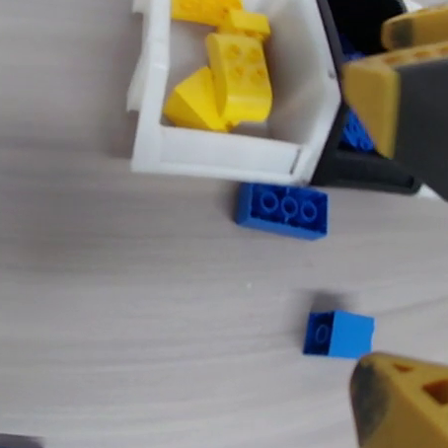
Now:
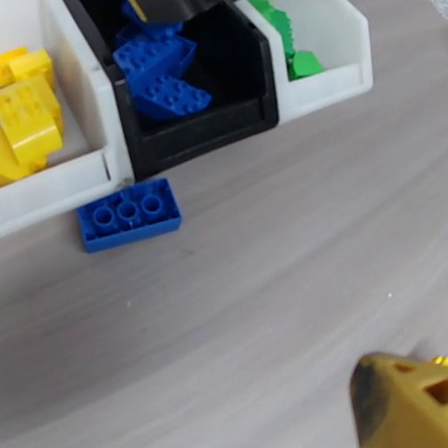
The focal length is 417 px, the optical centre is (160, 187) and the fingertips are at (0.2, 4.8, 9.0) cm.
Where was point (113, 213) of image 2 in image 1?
[277, 202]
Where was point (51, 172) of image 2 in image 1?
[250, 141]
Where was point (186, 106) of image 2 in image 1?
[360, 140]
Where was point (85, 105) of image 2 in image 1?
[295, 96]
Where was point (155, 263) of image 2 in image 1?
[282, 261]
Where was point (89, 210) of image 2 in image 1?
[259, 189]
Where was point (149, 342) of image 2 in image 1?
[249, 327]
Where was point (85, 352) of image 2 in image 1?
[195, 312]
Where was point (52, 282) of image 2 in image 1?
[194, 235]
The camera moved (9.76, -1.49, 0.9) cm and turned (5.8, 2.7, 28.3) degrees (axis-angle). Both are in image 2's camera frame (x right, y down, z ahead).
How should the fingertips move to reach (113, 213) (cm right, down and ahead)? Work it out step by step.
In image 1: (277, 202)
Lens distortion: small
Corrected for the turn = (277, 202) rotated by (-5.8, -2.7, -28.3) degrees = (260, 190)
Parallax in x = 260 - 113 = 147 px
Pixels from centre = 260 - 160 = 100 px
Depth = (focal length · move right - pixels from centre · move ahead) / parallax = (417 · 9.76 - 100 · 0.9) / 147 = (4069.92 - 90) / 147 = 3979.92 / 147 = 27.1 cm
Right of the camera = (x - centre x) · depth / focal length = (113 - 160) · 27.1 / 417 = -3.1 cm
Down from the camera = (y - centre y) · depth / focal length = (213 - 187) · 27.1 / 417 = 1.7 cm
From the fingertips = (right, down, depth) - fingertips = (-3.1, 1.7, 27.1) - (0.2, 4.8, 9.0) = (-3.3, -3.1, 18.1) cm
Would closing now pinch that exact spot? no
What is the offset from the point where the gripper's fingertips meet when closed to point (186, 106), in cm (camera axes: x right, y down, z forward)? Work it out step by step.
In image 1: (360, 140)
Lens distortion: too large to triangulate
Depth ≈ 30.7 cm
Right of the camera ≈ 2.0 cm
Down from the camera ≈ -6.1 cm
From the fingertips = (right, down, depth) - fingertips = (2.0, -6.1, 30.7) - (0.2, 4.8, 9.0) = (1.8, -10.9, 21.7) cm
Would closing now pinch that exact spot? no
